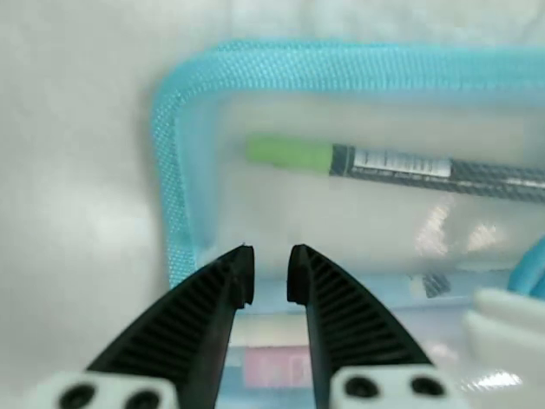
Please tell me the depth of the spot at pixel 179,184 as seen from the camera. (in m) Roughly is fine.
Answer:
0.16 m.
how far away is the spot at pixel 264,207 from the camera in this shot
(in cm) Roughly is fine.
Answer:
17 cm.
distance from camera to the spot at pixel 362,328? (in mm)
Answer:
94 mm.
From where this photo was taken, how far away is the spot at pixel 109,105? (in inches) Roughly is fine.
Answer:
6 in.
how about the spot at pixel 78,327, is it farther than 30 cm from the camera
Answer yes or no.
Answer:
No.
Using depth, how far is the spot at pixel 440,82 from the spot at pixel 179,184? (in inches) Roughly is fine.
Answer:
4 in.
